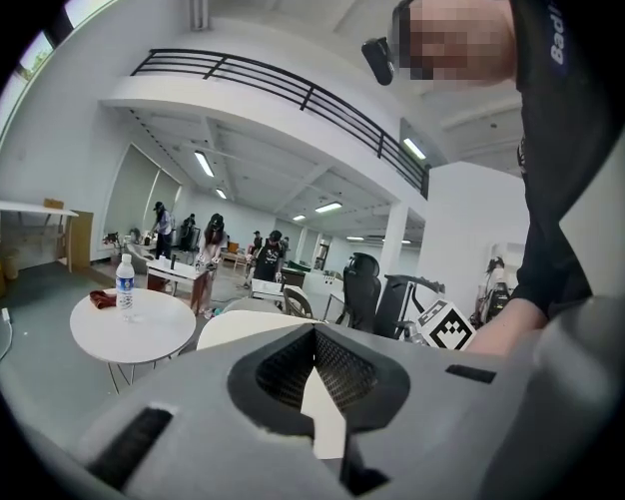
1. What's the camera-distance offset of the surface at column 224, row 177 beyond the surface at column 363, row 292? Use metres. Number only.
2.67
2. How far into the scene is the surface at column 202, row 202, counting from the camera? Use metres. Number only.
4.58
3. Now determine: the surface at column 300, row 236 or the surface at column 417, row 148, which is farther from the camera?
surface at column 300, row 236
